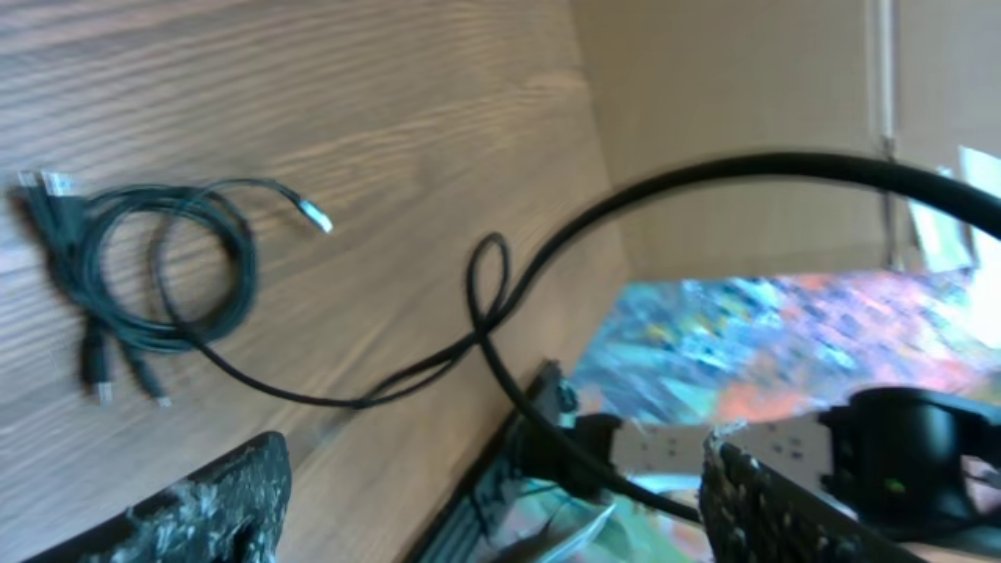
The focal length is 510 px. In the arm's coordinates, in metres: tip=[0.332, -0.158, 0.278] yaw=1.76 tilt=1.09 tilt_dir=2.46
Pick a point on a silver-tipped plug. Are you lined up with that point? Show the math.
Silver-tipped plug: at (307, 205)
Spot straight below the gripper: (22, 392)
Offset right in the image ≈ 0.155 m
Offset up in the image ≈ 0.137 m
Image right, in the arm's axes = (cos(yaw), sin(yaw)) = (cos(1.76), sin(1.76)) = (-0.188, 0.982)
Image up, in the arm's axes = (-sin(yaw), cos(yaw)) = (-0.982, -0.188)
Move = offset right × image right + offset up × image up = 0.155 × (-0.188, 0.982) + 0.137 × (-0.982, -0.188) = (-0.164, 0.126) m
Target = tip + move = (0.332, -0.158) + (-0.164, 0.126) = (0.168, -0.032) m
Length of the move = √((-0.164)² + 0.126²) = 0.207 m
Lined up (within 0.02 m)? 0.207 ≥ 0.02, so no
